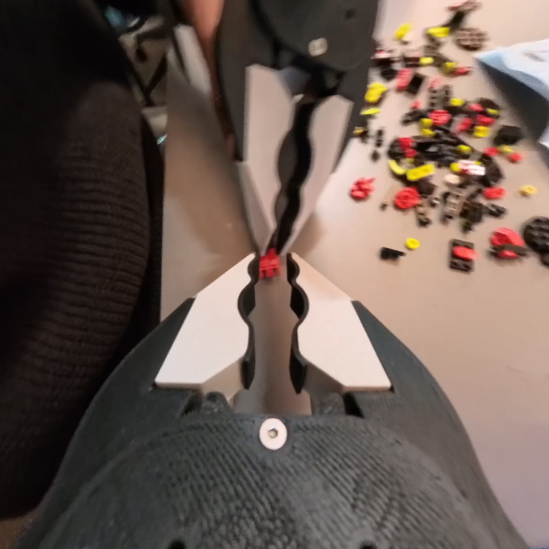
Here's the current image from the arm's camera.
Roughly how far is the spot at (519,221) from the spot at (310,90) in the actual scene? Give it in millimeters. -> Just about 199mm.
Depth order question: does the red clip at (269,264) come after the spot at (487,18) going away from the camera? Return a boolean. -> false
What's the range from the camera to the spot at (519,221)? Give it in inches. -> 7.5in or so.
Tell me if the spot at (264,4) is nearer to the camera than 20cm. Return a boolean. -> true
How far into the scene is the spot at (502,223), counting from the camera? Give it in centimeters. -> About 19.0cm.
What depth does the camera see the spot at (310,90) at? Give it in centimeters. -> Maybe 14.0cm.
